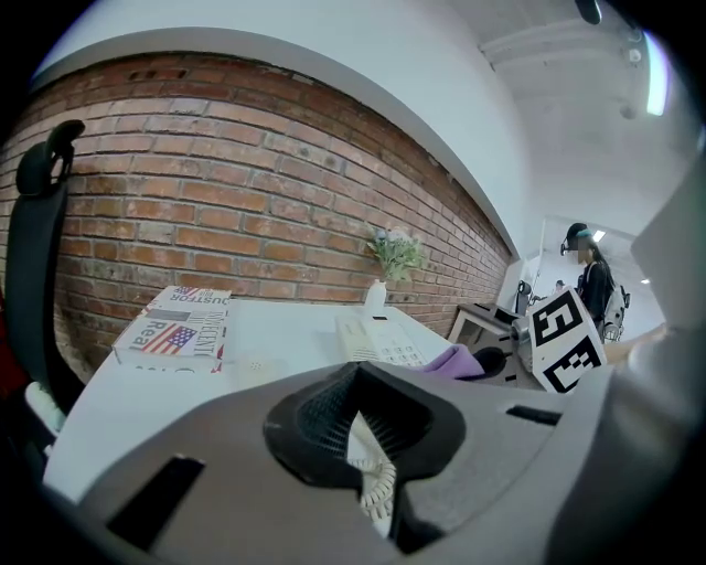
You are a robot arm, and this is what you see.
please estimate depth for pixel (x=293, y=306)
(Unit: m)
0.49 meters

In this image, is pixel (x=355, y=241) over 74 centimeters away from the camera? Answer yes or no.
No

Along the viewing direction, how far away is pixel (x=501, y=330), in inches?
34 inches

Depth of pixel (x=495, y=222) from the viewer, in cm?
97 centimeters

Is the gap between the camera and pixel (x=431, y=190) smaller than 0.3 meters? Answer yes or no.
No

